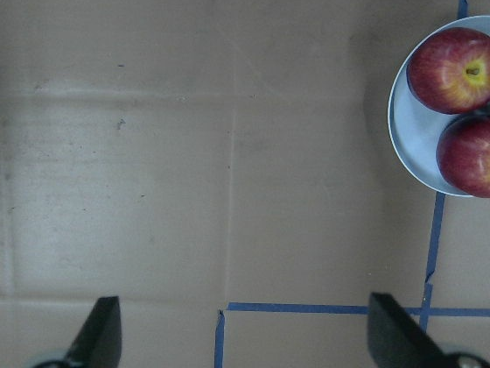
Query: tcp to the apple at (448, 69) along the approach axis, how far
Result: ~8.2in
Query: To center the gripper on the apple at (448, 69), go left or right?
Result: right
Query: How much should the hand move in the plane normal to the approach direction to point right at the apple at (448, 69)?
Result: 7.7in right / 4.4in up
